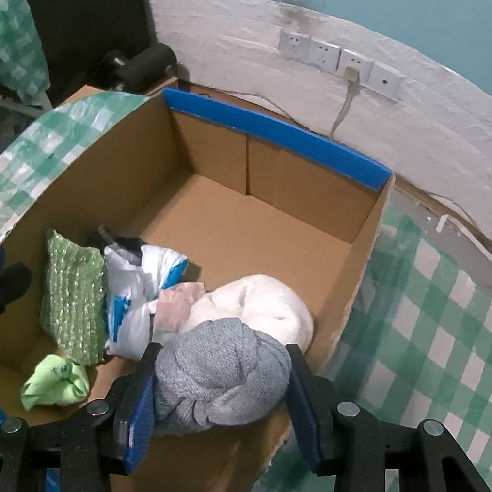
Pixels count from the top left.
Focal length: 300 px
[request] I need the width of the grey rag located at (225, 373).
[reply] about 4.5 centimetres
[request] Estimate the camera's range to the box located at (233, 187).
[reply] about 31.5 centimetres
